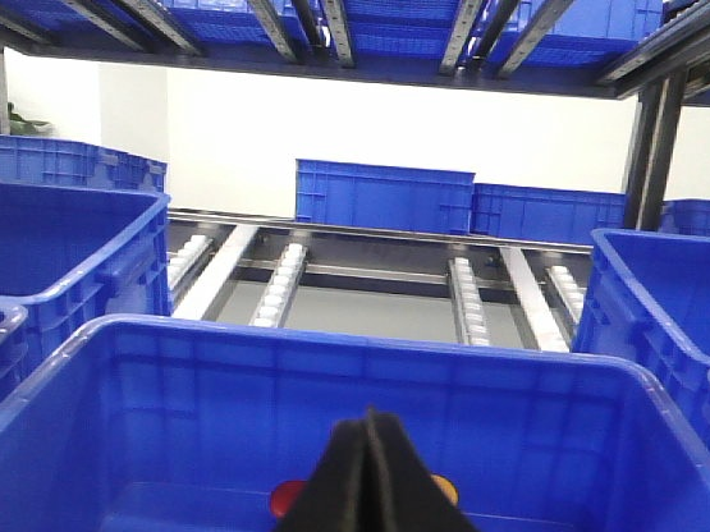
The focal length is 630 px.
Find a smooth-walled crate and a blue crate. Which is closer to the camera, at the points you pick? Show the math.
Smooth-walled crate: at (109, 491), depth ≈ 52.3 cm
Blue crate: at (337, 192), depth ≈ 153.7 cm
Depths: 52.3 < 153.7
Closer to the camera: smooth-walled crate
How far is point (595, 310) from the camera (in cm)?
75.2
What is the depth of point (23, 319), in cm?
48.6
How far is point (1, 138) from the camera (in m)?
1.45
